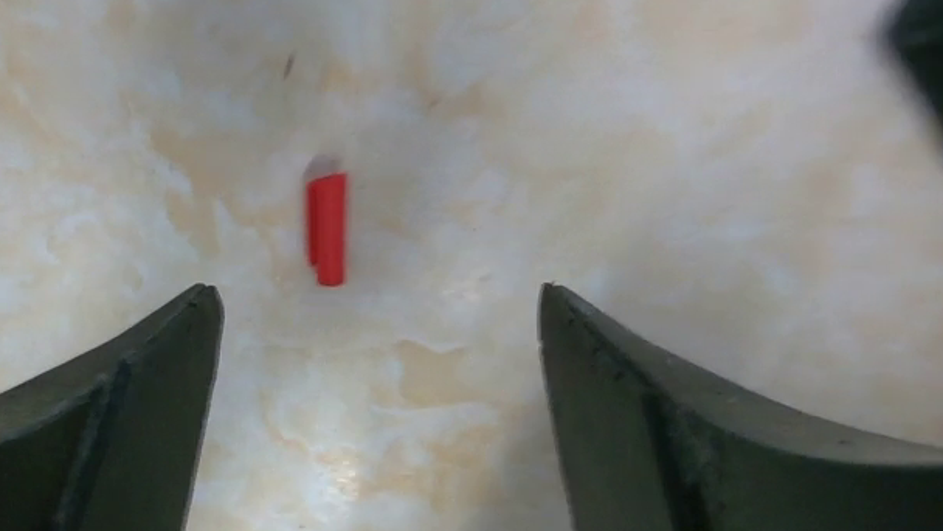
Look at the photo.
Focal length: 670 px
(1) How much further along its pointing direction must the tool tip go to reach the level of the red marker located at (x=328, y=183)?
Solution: 0.085 meters from the fingertips.
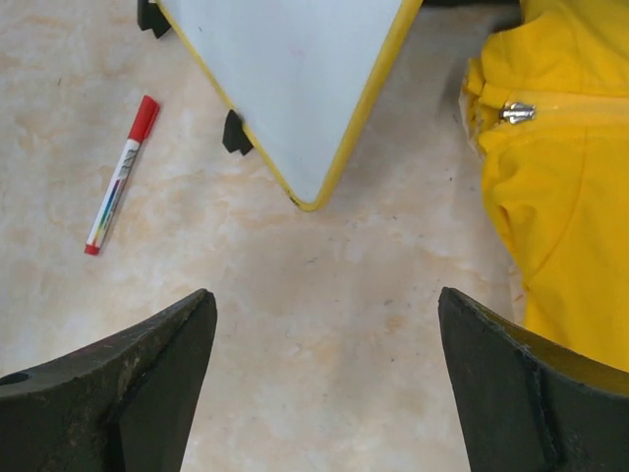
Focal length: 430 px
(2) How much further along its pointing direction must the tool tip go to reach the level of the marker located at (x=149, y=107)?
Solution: 0.237 meters from the fingertips.
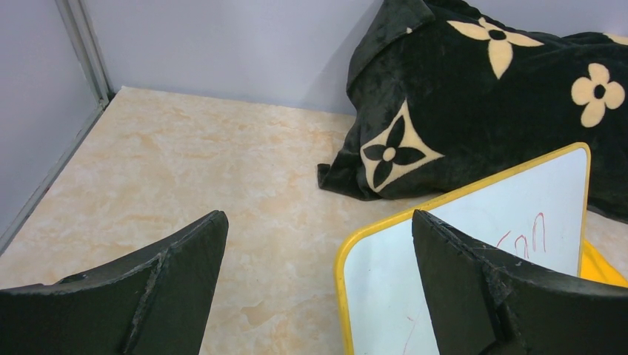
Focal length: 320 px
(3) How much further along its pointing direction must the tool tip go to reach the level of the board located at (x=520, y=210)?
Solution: 0.093 meters from the fingertips.
